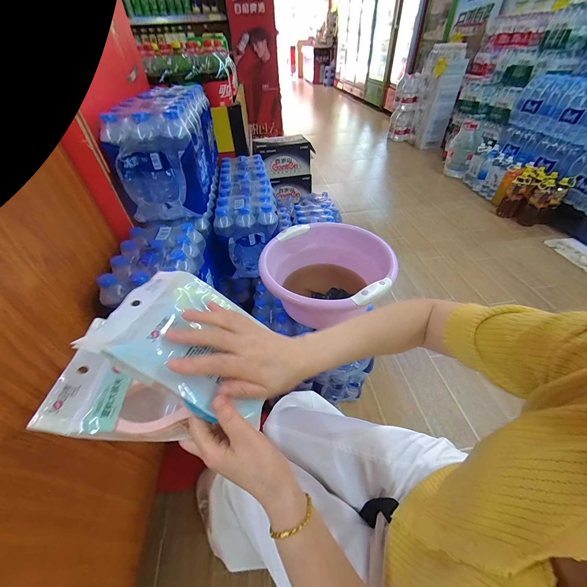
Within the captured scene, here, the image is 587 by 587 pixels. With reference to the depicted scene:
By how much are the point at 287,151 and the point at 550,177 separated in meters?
1.88

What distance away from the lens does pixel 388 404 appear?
40.59 inches

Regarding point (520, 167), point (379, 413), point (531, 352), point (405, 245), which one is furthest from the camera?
point (520, 167)

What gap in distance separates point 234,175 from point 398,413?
1063mm

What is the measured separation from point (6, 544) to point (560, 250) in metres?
2.60

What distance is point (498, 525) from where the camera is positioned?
0.23 metres

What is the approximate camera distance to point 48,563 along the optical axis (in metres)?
0.42

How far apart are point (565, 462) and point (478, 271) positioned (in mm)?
1662

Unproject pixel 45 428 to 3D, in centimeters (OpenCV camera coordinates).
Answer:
(-23.7, 12.9, 25.1)

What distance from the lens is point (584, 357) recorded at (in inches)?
8.45

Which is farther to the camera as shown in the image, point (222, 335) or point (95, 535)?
point (95, 535)

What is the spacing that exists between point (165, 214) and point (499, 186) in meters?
2.70

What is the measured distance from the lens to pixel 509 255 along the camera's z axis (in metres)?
1.68

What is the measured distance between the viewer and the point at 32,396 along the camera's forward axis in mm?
416

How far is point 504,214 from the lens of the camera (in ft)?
6.58

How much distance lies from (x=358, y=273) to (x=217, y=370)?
2.074ft

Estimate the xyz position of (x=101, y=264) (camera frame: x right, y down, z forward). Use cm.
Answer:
(-45.2, -6.9, 62.1)

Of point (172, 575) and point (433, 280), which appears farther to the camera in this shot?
point (433, 280)

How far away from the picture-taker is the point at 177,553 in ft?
2.45

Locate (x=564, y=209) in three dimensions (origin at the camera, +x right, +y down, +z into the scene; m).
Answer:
(1.830, -0.567, 1.782)

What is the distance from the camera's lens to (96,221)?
0.62 meters

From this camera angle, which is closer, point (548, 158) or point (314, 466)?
point (314, 466)

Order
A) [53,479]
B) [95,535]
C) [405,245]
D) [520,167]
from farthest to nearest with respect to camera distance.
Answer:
[520,167] → [405,245] → [95,535] → [53,479]
